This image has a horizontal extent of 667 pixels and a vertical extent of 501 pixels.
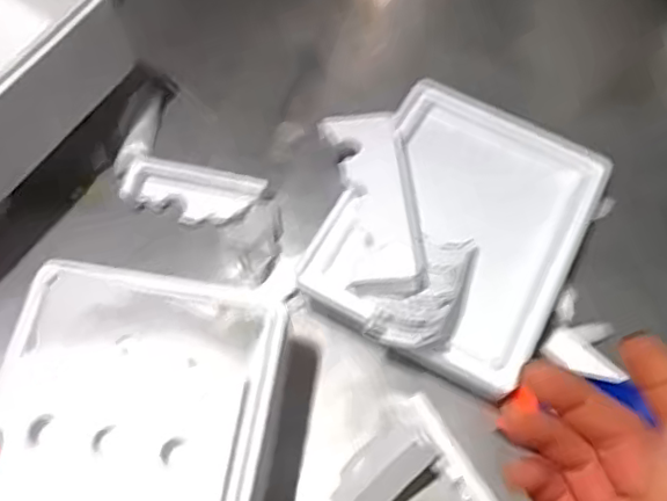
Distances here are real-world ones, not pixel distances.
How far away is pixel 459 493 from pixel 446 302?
16.7 centimetres

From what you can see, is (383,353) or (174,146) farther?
(174,146)

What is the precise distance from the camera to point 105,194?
0.781m

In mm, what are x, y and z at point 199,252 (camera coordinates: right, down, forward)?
(-145, 2, 758)

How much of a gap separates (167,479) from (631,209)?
57.9cm

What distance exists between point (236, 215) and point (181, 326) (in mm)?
203

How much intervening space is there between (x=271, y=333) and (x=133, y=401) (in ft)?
0.407

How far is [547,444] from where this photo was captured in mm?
282

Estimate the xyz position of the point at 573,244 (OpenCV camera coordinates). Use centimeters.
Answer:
(24.3, -0.6, 72.3)

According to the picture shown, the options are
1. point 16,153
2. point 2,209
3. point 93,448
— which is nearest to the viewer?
point 93,448

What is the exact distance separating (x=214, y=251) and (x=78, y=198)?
169mm

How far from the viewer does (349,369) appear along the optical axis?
70.8 centimetres

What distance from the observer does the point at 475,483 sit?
0.653 m

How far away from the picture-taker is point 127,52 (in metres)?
0.703

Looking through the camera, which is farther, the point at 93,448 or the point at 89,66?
the point at 89,66

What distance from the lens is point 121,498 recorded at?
53.6cm

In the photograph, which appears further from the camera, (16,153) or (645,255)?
(645,255)

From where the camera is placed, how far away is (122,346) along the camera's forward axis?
582 mm

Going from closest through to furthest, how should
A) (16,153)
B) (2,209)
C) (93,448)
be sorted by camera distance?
1. (93,448)
2. (16,153)
3. (2,209)

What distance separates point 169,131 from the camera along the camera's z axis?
2.737 ft

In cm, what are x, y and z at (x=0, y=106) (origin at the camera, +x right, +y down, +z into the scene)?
(-30.2, -13.1, 63.0)

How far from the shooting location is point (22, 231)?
0.768m

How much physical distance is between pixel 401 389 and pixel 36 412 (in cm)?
33.3
